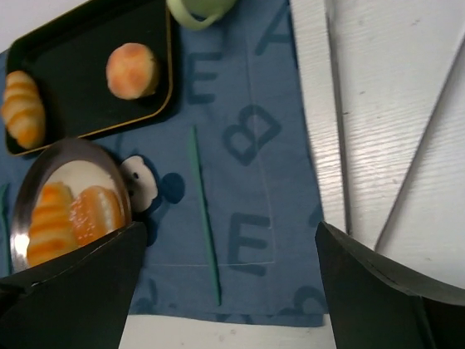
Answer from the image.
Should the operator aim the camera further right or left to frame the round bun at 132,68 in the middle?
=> left
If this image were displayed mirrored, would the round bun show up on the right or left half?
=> right
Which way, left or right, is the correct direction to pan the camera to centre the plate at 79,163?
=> left
